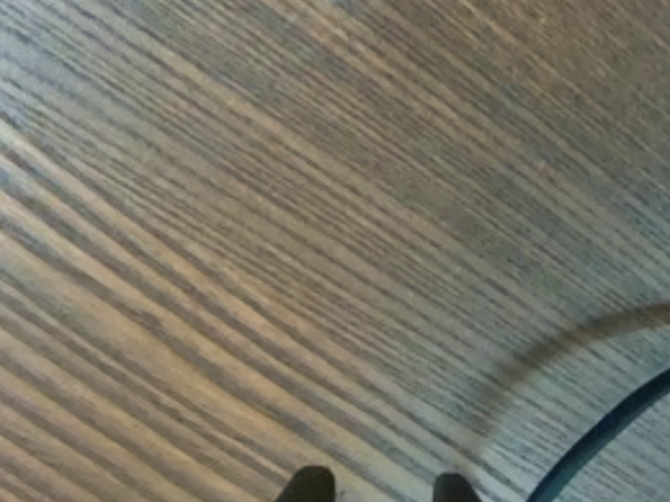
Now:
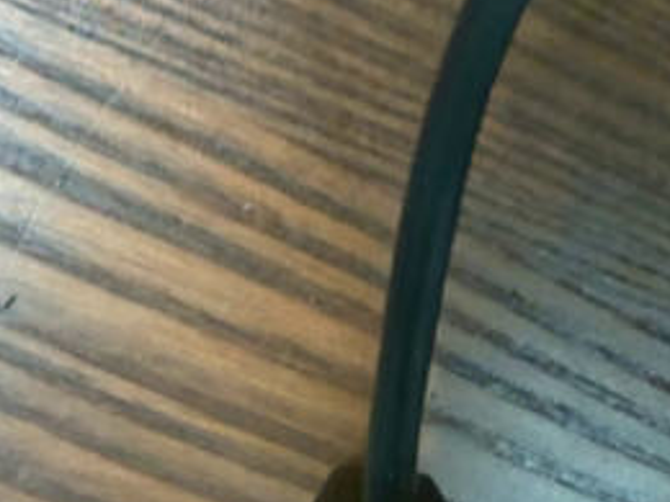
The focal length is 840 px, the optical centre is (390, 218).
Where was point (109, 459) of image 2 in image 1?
out of view
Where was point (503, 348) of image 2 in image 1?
out of view
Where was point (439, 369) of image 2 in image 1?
out of view
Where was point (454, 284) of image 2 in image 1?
out of view
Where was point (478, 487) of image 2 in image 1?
out of view
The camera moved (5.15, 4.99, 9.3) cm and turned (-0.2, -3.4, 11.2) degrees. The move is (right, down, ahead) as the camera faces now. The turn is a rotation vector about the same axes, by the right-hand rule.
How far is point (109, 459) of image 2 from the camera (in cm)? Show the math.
Match in image 1: out of view, so can't triangulate
Depth by eye ≈ 9.7 cm
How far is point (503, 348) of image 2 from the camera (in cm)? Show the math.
Match in image 1: out of view, so can't triangulate
Depth by eye ≈ 9.4 cm
